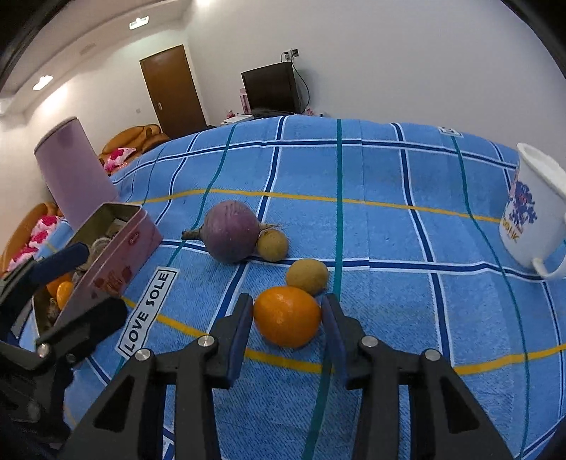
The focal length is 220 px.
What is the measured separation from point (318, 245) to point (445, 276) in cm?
10.7

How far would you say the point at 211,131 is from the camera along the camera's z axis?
30.0 centimetres

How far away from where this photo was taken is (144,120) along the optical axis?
2.910 metres

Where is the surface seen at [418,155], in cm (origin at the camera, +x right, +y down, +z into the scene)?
(14.9, -9.8, 19.6)

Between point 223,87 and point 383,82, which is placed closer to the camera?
point 383,82

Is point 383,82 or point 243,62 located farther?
point 243,62

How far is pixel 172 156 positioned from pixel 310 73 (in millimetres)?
1473

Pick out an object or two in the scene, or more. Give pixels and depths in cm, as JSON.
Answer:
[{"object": "blue checked cloth", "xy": [371, 170], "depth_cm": 21.5}, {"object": "sewn label reading LOVE SOLE", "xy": [148, 315], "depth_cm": 15.1}, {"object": "large purple root vegetable", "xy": [232, 231], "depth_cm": 15.6}, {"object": "orange", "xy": [287, 321], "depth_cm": 10.5}, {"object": "small dull tan fruit", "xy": [307, 277], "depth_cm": 13.5}]

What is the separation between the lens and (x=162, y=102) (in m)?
2.910

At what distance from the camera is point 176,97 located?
9.882 ft

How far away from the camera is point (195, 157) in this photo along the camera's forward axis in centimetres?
28.8

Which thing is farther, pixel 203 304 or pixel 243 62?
pixel 243 62

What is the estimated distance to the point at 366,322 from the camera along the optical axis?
123 millimetres

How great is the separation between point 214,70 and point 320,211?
338.9 cm

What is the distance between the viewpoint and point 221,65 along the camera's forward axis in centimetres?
207.0

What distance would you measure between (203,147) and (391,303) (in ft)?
1.032

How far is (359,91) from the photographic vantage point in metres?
1.036

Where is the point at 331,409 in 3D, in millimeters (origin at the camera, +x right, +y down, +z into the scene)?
(25, 90, 91)
